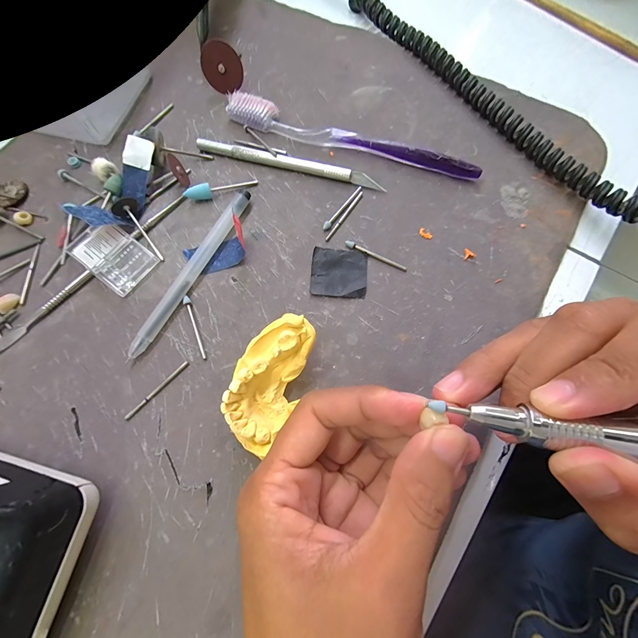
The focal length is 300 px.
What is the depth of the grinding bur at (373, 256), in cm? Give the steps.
Edge pixels: (345, 242), (406, 269)
Actual span across the line of sight ≈ 4.3 cm
Span in pixels = √((406 - 345)² + (269 - 242)²) = 67 px
Depth = focal length · actual span / span in pixels = 300 · 4.3 / 67 = 19.3 cm
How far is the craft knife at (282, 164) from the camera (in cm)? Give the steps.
Edge pixels: (196, 143), (378, 184)
Actual span across the line of sight ≈ 13.1 cm
Span in pixels = √((378 - 196)² + (184 - 143)²) = 187 px
Depth = focal length · actual span / span in pixels = 300 · 13.1 / 187 = 21.0 cm
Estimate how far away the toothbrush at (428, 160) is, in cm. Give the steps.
Edge pixels: (226, 104), (474, 180)
Actual span across the line of sight ≈ 18.5 cm
Span in pixels = √((474 - 226)² + (180 - 104)²) = 259 px
Depth = focal length · actual span / span in pixels = 300 · 18.5 / 259 = 21.4 cm
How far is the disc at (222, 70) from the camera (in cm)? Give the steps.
Edge pixels: (222, 40), (222, 94)
Actual span across the line of sight ≈ 4.1 cm
Span in pixels = 94 - 40 = 54 px
Depth = focal length · actual span / span in pixels = 300 · 4.1 / 54 = 22.8 cm
